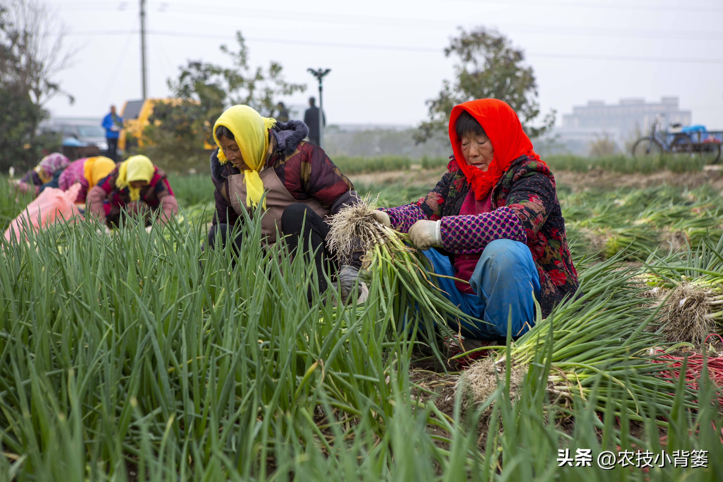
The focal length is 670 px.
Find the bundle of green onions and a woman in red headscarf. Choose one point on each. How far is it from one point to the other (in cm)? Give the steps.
Bundle of green onions: at (588, 350), depth ~ 194.1 cm
Woman in red headscarf: at (492, 222), depth ~ 219.0 cm
Offset across the image ~ 44.0 cm
Depth offset = 219.0 - 194.1 = 24.9 cm
Total distance = sqrt(offset across the image**2 + depth offset**2) = sqrt(44.0**2 + 24.9**2) = 50.6 cm
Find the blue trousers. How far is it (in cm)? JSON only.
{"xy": [494, 290], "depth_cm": 214.9}
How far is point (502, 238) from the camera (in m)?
2.181
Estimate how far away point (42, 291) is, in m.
1.744
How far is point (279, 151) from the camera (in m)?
3.038
